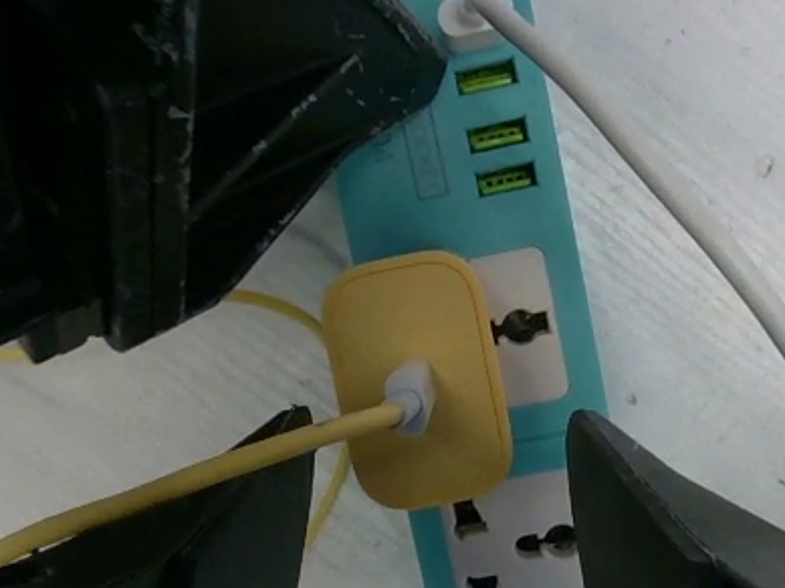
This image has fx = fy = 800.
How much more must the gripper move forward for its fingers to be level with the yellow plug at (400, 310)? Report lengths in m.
0.006 m more.
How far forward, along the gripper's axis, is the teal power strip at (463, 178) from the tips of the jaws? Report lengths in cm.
5.2 cm along the approach axis.
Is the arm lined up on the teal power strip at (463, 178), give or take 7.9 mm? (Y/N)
N
